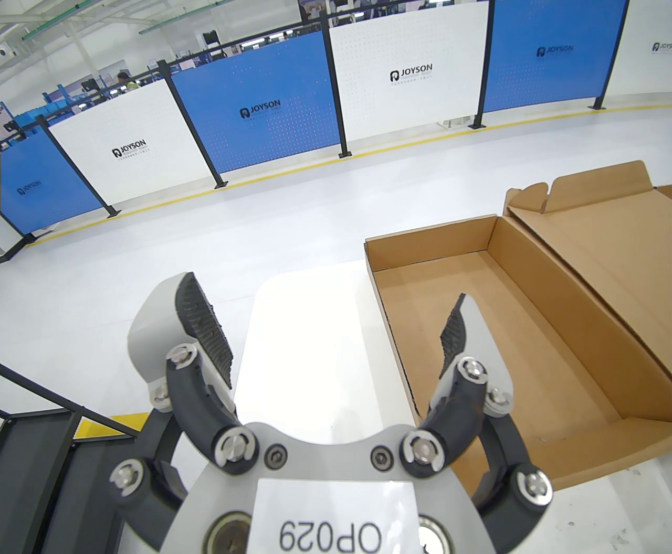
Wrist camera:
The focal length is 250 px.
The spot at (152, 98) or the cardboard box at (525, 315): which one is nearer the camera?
the cardboard box at (525, 315)

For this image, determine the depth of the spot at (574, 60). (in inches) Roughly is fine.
81 inches

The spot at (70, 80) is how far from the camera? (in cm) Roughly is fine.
305 centimeters

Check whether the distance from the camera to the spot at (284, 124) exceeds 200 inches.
no

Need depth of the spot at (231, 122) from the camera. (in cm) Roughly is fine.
228 centimeters

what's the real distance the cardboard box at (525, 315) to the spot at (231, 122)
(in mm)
2726 millimeters

